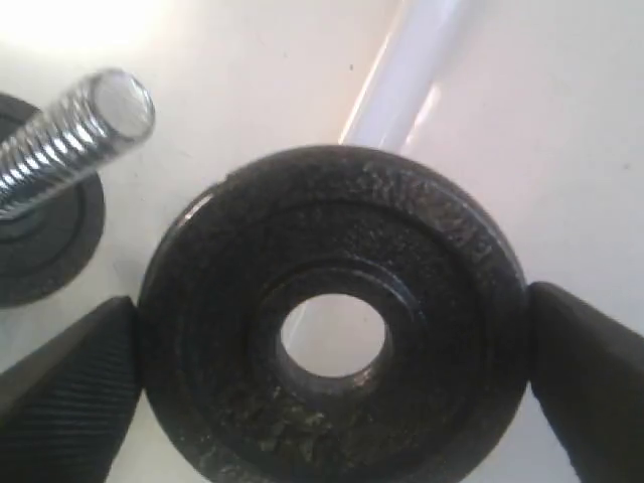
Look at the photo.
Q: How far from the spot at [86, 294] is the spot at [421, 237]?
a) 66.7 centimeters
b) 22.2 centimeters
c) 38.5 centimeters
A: b)
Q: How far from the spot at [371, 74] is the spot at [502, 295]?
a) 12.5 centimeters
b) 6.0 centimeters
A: a)
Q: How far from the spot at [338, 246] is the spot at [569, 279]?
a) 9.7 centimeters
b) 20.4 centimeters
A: a)
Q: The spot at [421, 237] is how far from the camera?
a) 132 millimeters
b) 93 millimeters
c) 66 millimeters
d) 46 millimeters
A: b)
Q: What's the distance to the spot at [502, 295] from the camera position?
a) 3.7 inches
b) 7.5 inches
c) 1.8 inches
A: a)
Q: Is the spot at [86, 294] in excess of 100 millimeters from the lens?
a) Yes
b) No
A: a)
